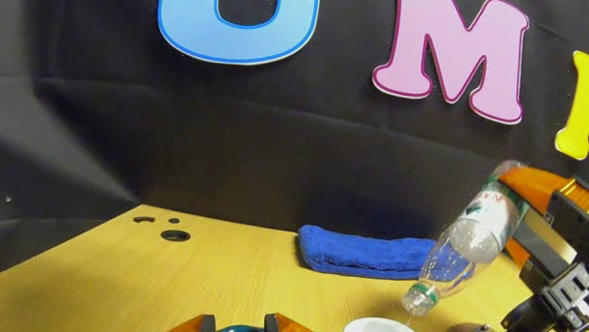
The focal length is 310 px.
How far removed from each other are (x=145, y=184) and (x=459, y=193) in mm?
652

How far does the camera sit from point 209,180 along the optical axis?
574mm

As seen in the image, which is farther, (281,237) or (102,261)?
(281,237)

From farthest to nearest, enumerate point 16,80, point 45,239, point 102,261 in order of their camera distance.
point 45,239 > point 16,80 > point 102,261

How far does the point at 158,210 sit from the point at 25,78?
1.457 feet

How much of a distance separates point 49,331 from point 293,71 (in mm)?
516

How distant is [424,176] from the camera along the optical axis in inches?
21.51

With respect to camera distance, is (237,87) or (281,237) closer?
(237,87)

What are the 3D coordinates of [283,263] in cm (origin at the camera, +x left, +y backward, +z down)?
(1.2, -46.8, 17.8)

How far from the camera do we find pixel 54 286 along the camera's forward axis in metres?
0.233

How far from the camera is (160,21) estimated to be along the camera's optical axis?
0.426 metres

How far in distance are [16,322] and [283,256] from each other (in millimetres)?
413

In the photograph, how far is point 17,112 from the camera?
0.422 m

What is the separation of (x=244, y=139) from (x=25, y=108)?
1.537 feet

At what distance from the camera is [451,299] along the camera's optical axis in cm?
39.1

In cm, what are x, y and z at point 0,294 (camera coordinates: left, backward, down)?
(29.0, -17.3, 15.3)

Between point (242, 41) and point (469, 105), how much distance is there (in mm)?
426

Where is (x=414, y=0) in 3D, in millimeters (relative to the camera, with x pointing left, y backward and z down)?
(-234, -445, -330)

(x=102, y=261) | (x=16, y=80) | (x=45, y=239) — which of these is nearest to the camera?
(x=102, y=261)

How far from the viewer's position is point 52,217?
51.8 cm

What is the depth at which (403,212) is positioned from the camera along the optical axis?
0.578 meters

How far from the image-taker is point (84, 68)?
0.453 metres

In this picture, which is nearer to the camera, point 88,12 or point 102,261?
point 102,261
